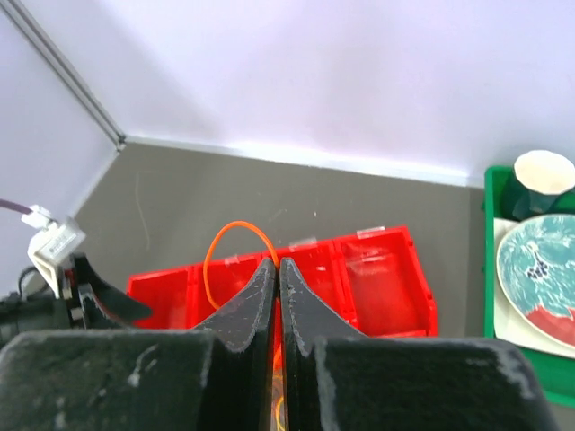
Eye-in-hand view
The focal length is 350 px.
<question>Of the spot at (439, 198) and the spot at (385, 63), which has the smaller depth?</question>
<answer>The spot at (385, 63)</answer>
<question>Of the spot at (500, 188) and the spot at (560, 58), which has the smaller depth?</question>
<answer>The spot at (560, 58)</answer>
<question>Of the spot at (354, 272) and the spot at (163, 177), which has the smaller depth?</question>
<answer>The spot at (354, 272)</answer>
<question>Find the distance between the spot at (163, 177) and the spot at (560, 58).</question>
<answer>Approx. 77 cm</answer>
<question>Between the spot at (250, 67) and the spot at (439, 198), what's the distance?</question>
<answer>Approx. 44 cm</answer>
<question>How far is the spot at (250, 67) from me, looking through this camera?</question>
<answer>Approx. 65 cm</answer>
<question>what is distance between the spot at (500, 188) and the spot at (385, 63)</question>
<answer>Approx. 30 cm</answer>
